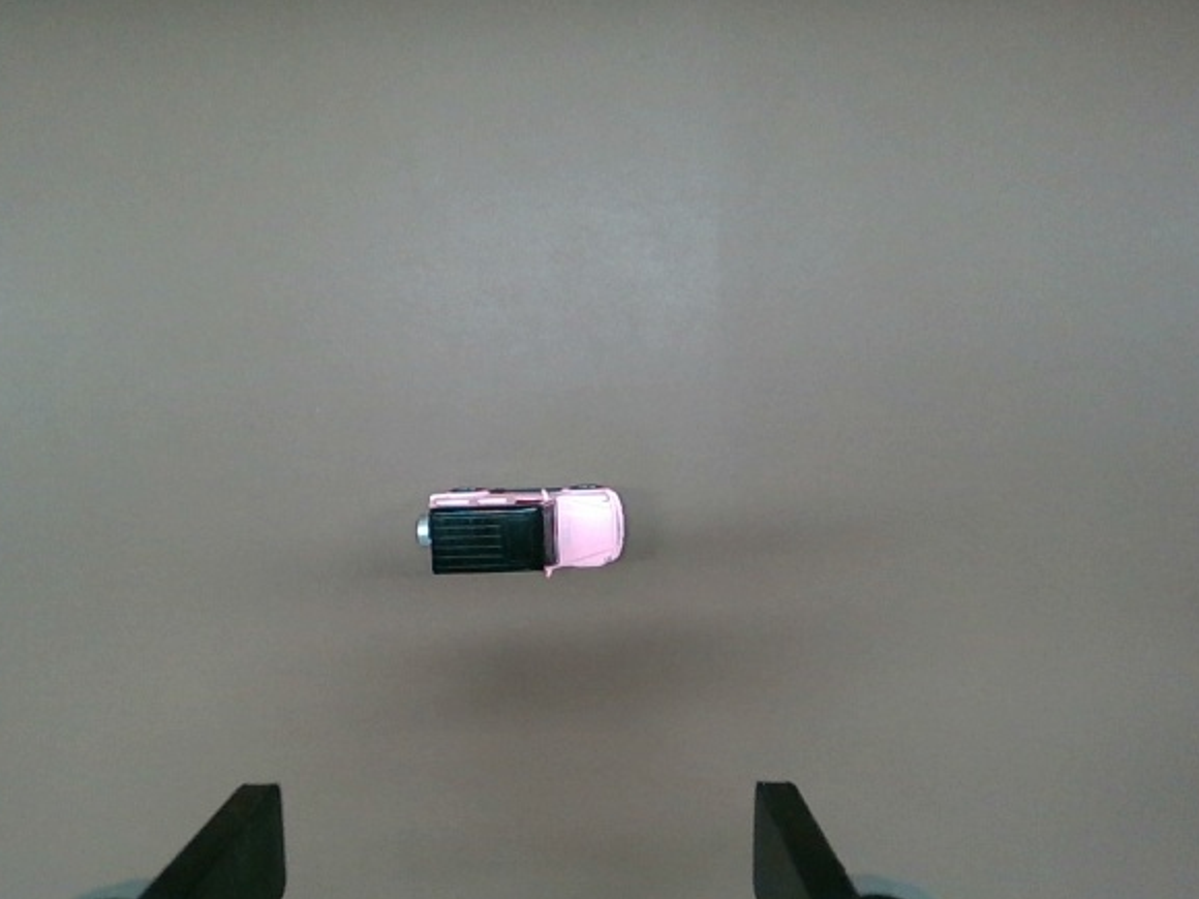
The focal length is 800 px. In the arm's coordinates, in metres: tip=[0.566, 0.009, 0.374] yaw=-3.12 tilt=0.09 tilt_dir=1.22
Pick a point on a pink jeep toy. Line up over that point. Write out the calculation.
Pink jeep toy: pixel (478, 530)
Where the gripper would land: (572, 502)
Gap right in the image ≈ -0.056 m
Gap up in the image ≈ -0.013 m
Image right, in the arm's axes = (cos(yaw), sin(yaw)) = (cos(-3.12), sin(-3.12)) = (-1.000, -0.022)
Image up, in the arm's axes = (-sin(yaw), cos(yaw)) = (0.022, -1.000)
Move = gap right × image right + gap up × image up = -0.056 × (-1.000, -0.022) + (-0.013) × (0.022, -1.000) = (0.056, 0.014) m
New position = tip + move = (0.566, 0.009) + (0.056, 0.014) = (0.622, 0.023) m
Length of the move = √(0.056² + 0.014²) = 0.058 m
Lined up already (within 0.02 m)? 0.058 ≥ 0.02, so no
